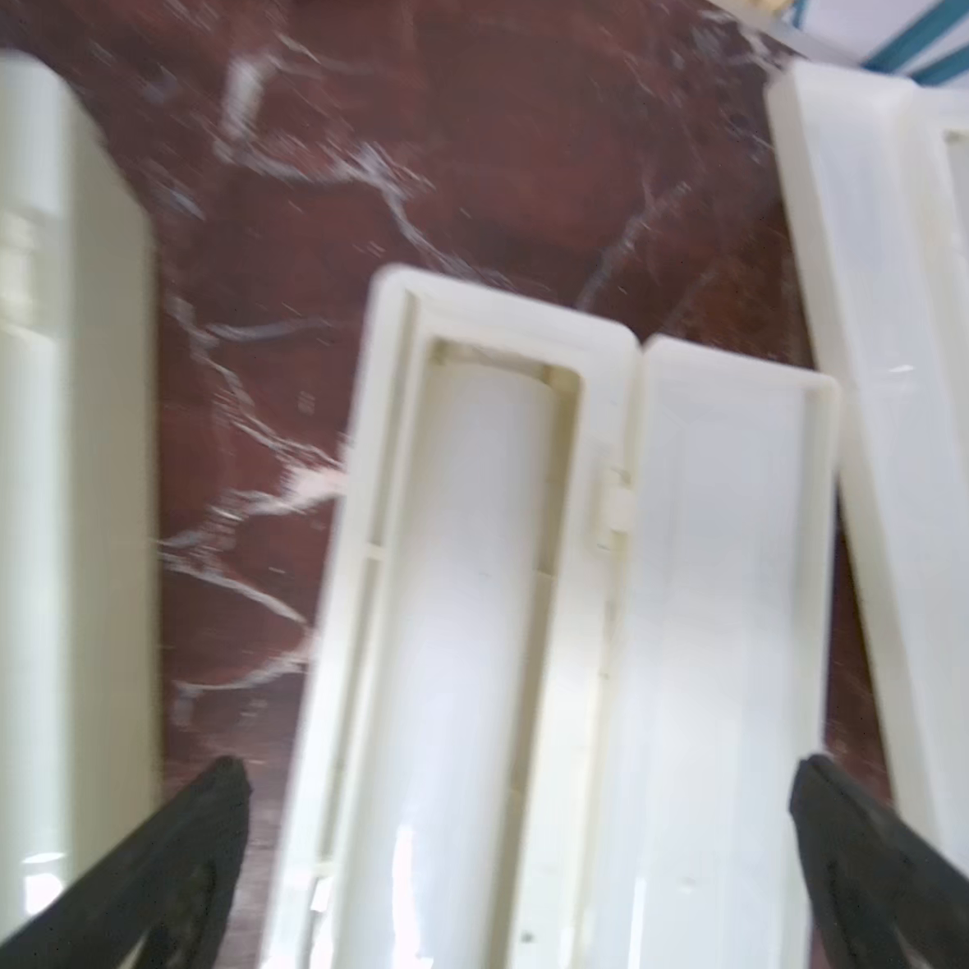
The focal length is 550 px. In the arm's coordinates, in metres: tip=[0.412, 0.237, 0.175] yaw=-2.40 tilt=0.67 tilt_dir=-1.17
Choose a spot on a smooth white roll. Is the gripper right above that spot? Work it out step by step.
Smooth white roll: pixel (452, 638)
Going straight down, the gripper lands at: (454, 686)
Offset right in the image ≈ -0.001 m
Offset up in the image ≈ 0.013 m
Image right, in the arm's axes = (cos(yaw), sin(yaw)) = (cos(-2.40), sin(-2.40)) = (-0.737, -0.675)
Image up, in the arm's axes = (-sin(yaw), cos(yaw)) = (0.675, -0.737)
Move = offset right × image right + offset up × image up = -0.001 × (-0.737, -0.675) + 0.013 × (0.675, -0.737) = (0.010, -0.009) m
Goal = tip + move = (0.412, 0.237) + (0.010, -0.009) = (0.422, 0.228) m
Length of the move = √(0.010² + (-0.009)²) = 0.013 m
Lined up (within 0.02 m)? 0.013 < 0.02, so yes
